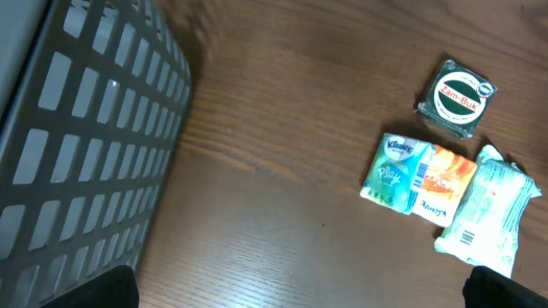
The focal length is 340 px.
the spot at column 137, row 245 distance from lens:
34.4 cm.
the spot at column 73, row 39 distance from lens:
16.9 cm.
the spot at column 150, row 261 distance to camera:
38.8 cm.
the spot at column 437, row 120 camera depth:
35.1 cm.
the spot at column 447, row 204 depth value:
33.5 cm.
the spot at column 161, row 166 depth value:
35.4 cm.
